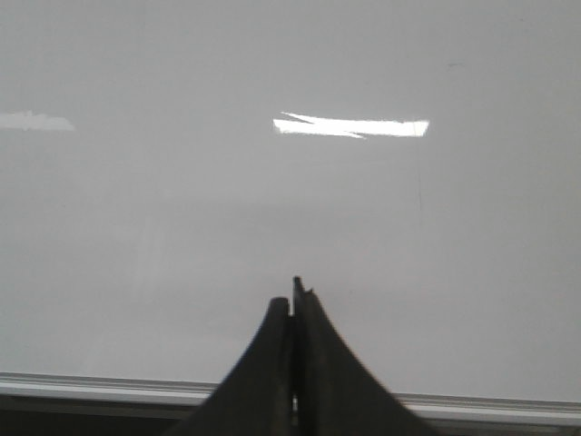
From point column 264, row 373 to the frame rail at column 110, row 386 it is 0.336 meters.
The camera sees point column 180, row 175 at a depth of 0.343 meters.
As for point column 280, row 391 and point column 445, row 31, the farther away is point column 445, row 31.
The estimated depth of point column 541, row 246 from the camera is 0.329 meters.
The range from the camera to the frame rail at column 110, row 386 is 0.362 meters.
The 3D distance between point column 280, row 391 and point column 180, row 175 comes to 0.287 meters.
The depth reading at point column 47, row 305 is 0.362 meters.
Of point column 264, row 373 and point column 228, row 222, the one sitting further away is point column 228, row 222.
